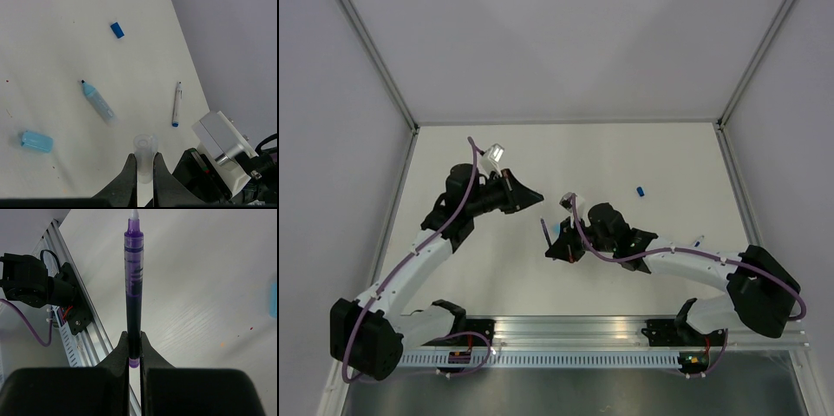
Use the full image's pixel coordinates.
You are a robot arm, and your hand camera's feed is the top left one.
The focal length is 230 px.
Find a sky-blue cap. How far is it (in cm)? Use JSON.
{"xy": [37, 141], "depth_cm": 31.5}
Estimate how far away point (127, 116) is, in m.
0.477
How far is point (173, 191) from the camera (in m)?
0.087
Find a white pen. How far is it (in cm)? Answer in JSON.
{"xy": [176, 104], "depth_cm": 61.4}
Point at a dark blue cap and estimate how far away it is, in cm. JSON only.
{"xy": [116, 29], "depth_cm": 48.2}
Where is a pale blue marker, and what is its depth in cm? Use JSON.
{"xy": [98, 101], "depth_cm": 41.1}
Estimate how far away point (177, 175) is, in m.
0.225
